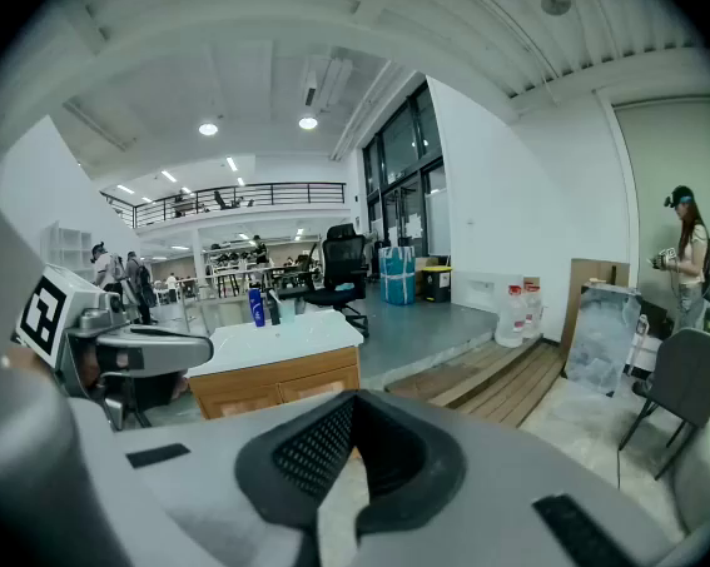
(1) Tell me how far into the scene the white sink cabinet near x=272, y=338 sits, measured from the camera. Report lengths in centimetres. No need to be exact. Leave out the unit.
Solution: 68
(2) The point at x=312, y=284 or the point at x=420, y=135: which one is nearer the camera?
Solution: point at x=312, y=284
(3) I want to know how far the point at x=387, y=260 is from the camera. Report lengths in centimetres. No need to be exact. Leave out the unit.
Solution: 283
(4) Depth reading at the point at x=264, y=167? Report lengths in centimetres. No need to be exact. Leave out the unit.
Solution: 536
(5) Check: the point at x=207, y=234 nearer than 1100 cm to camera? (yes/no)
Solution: Yes
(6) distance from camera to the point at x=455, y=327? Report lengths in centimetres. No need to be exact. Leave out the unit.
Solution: 176
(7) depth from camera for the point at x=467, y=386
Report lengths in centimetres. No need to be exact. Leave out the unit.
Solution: 100
